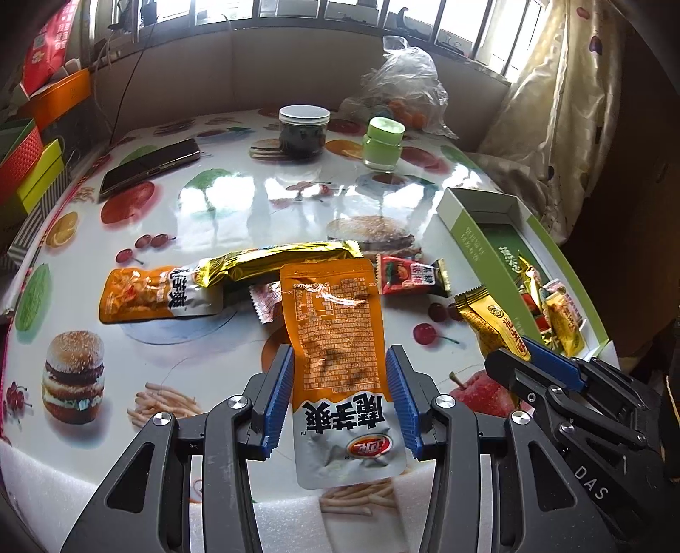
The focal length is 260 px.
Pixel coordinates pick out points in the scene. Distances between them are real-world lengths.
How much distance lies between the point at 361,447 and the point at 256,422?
0.060 m

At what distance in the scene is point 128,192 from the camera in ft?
0.803

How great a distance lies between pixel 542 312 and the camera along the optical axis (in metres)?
0.198

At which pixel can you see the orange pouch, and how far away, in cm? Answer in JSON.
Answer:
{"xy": [335, 340], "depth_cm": 12.9}

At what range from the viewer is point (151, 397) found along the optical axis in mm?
134

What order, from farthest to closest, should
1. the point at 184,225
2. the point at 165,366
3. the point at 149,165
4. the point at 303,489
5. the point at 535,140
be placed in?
the point at 535,140
the point at 149,165
the point at 184,225
the point at 165,366
the point at 303,489

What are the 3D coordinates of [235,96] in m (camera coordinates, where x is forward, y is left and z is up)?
(0.427, 0.223, 0.411)

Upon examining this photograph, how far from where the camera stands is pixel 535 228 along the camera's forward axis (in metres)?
0.281

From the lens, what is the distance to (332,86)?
466 millimetres

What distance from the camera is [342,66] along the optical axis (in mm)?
431

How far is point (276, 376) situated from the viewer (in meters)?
0.094

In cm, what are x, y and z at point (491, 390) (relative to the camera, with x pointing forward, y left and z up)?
(17.4, -12.4, -8.5)

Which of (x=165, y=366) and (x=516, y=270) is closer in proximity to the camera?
(x=165, y=366)

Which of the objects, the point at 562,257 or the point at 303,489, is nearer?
the point at 303,489

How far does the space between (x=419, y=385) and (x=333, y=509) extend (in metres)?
0.108

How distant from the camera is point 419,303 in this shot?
212 mm

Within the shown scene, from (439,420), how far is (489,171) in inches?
28.37

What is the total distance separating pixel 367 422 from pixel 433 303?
0.133 metres
